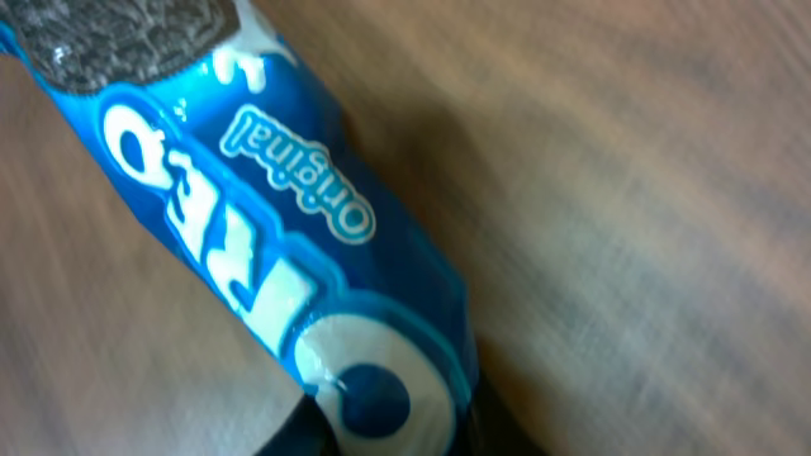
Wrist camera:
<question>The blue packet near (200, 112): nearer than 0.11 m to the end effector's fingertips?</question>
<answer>yes</answer>
